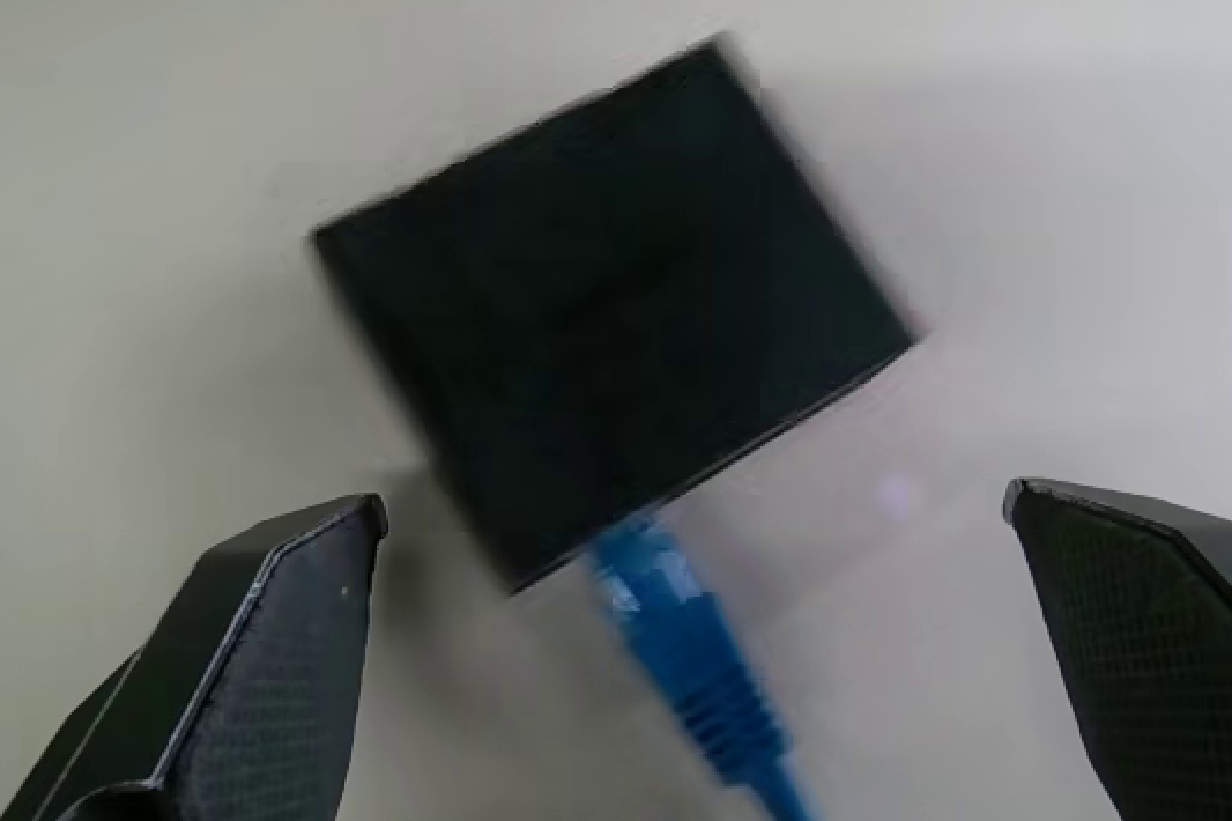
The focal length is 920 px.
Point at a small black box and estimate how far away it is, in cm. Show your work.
Pixel: (609, 313)
Edges: (513, 136), (715, 471)
Span in the image = √((715 − 513)² + (471 − 136)²) = 391 px
Real span ≈ 4.6 cm
Depth = focal length × real span / span in the image = 920 × 4.6 / 391 = 10.8 cm
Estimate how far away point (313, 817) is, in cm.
7.6
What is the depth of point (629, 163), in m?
0.108
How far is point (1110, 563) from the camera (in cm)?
8.4
